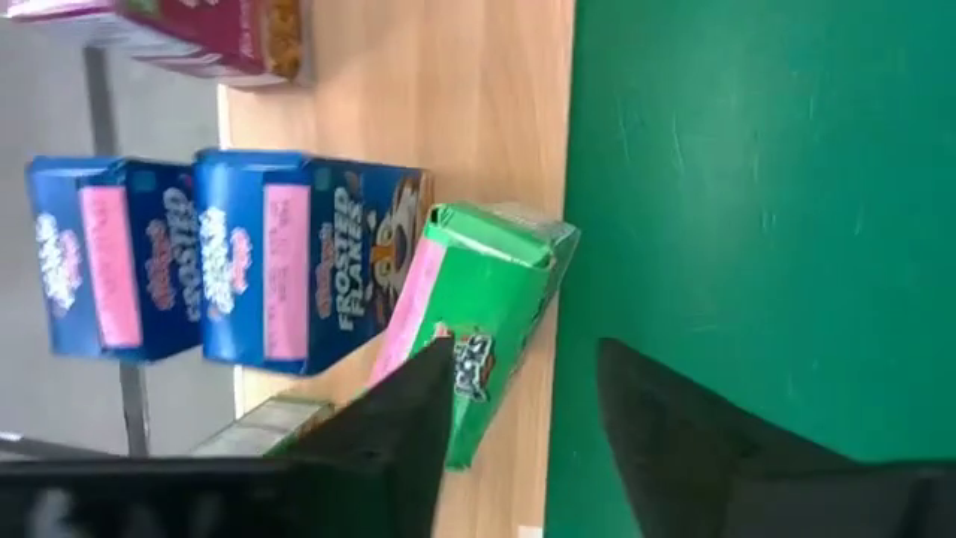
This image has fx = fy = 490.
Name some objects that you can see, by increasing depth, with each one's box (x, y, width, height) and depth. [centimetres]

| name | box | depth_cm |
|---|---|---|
| green cereal box | [370, 203, 210, 266] | 13.0 |
| blue cereal box | [196, 149, 236, 228] | 14.7 |
| blue cereal box | [27, 157, 175, 205] | 16.0 |
| purple cereal box | [3, 0, 300, 87] | 20.2 |
| green cereal box | [188, 396, 145, 61] | 26.0 |

